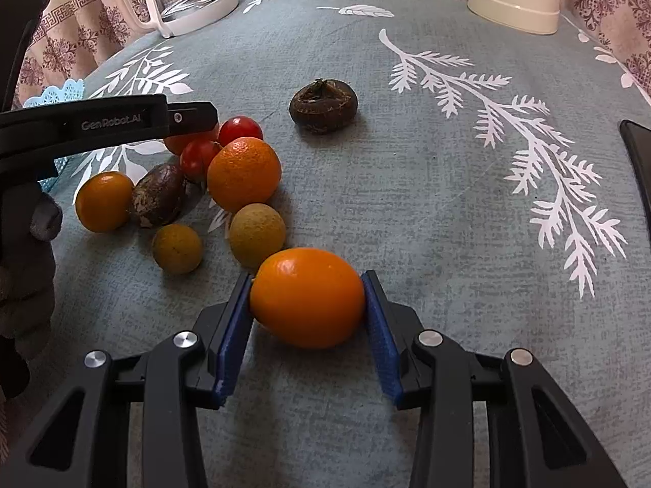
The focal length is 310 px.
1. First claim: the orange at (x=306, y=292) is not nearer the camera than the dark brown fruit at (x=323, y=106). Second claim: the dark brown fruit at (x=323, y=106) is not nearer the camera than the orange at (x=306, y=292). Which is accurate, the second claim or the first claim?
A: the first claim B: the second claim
B: the second claim
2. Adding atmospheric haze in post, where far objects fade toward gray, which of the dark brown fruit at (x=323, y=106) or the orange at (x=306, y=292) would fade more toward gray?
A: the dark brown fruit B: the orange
A: the dark brown fruit
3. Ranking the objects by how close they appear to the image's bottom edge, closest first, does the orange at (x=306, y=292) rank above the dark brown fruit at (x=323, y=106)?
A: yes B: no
A: yes
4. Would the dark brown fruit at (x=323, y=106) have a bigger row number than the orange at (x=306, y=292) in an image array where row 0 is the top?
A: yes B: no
B: no
